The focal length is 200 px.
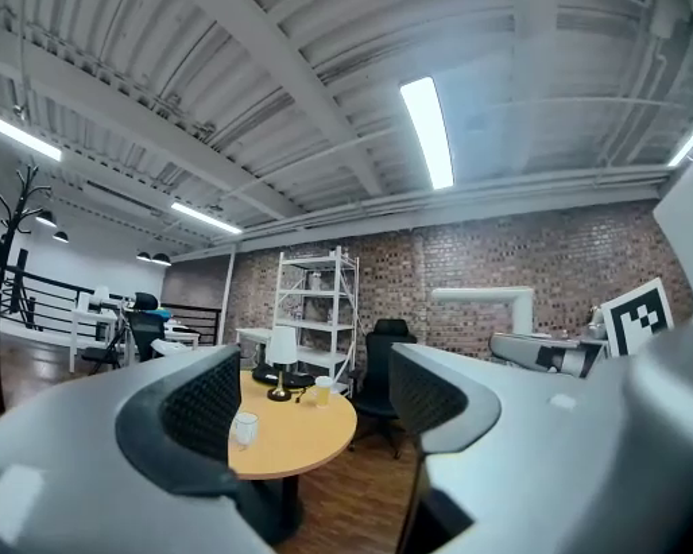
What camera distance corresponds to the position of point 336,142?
1.577 meters

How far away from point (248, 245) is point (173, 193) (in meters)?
1.922

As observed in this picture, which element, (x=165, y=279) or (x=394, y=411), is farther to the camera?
(x=165, y=279)

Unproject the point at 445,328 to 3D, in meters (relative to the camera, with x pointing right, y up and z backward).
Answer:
(1.174, -0.618, -2.344)

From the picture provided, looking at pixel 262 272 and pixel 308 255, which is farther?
pixel 262 272

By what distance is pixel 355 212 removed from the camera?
271.7 centimetres

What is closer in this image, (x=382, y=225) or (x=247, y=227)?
(x=382, y=225)

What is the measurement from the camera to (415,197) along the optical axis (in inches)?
89.33

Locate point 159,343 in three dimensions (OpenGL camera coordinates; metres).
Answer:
(-1.627, -0.652, -1.356)

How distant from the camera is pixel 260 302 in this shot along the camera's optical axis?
3721 millimetres

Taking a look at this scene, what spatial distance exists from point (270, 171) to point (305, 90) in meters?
1.509

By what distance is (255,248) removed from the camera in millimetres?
4059

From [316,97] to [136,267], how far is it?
18.654 feet

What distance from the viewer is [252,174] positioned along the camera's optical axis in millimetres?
2395

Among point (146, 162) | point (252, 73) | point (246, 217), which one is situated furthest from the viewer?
point (246, 217)

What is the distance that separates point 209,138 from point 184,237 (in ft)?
12.029

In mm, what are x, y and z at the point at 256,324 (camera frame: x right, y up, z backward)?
(-1702, -948, -3678)

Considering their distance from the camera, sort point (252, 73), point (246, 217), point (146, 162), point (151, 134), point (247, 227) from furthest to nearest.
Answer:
1. point (247, 227)
2. point (246, 217)
3. point (146, 162)
4. point (151, 134)
5. point (252, 73)

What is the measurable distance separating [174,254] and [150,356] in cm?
499.6

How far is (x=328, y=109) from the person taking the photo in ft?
4.223

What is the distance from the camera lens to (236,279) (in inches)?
164.15

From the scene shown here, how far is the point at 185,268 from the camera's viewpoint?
5.099m

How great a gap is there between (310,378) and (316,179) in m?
2.410
